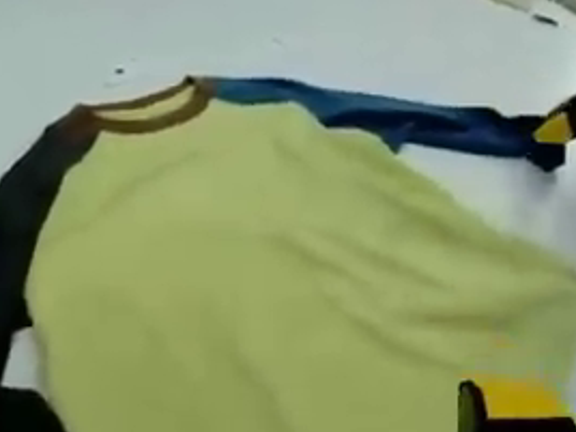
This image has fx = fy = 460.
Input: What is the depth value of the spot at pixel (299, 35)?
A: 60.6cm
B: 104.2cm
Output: A
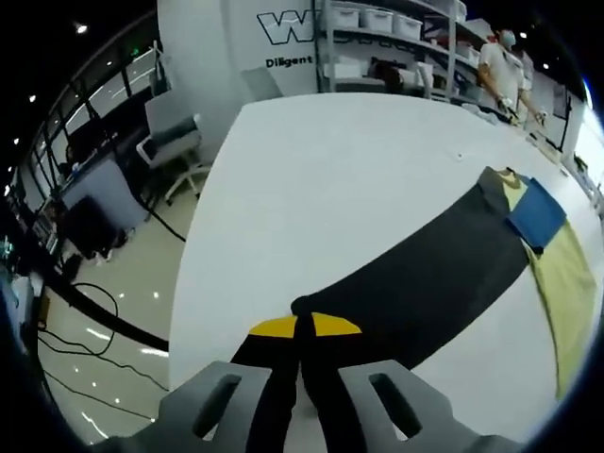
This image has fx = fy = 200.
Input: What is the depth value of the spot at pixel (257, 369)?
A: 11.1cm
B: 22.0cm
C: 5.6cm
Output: C
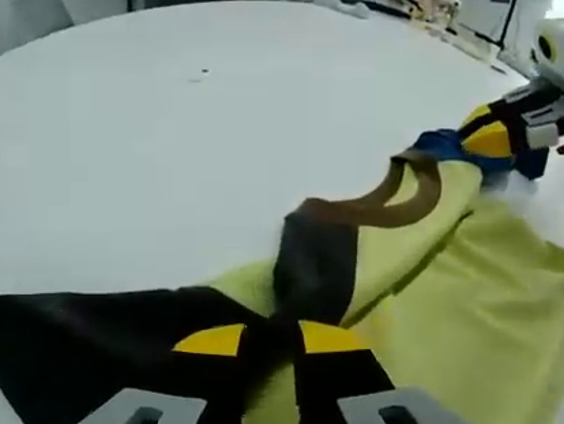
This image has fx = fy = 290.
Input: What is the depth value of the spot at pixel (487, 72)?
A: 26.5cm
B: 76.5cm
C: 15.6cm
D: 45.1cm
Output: B
